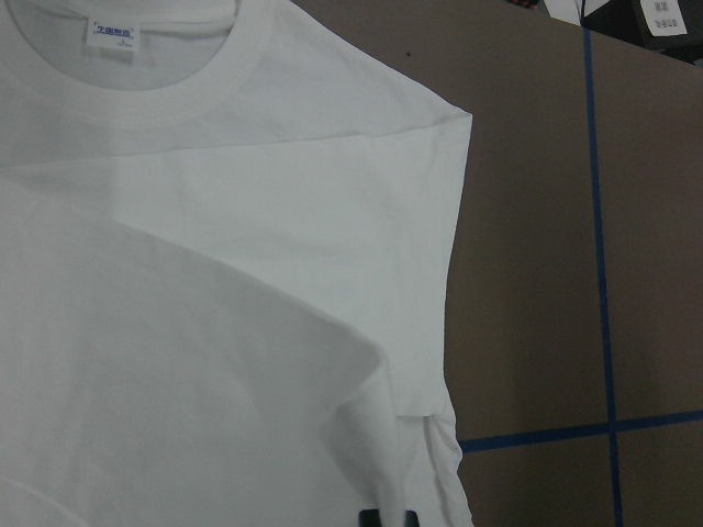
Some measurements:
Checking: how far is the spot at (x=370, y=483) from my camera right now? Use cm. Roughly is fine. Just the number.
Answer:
17
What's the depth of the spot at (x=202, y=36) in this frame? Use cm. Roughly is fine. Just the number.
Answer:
35
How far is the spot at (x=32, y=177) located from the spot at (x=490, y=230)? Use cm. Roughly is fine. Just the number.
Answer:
34
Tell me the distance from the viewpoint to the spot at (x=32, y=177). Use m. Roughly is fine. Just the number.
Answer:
0.30
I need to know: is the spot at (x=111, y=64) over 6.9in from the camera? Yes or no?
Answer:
yes
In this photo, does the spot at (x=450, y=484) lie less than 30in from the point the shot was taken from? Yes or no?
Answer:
yes
